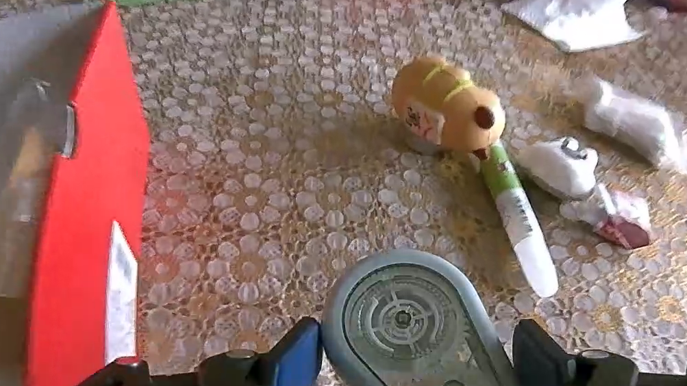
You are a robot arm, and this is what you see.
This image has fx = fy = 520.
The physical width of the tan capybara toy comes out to 6.7cm.
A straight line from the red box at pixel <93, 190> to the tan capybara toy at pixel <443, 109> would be 18.6cm long.
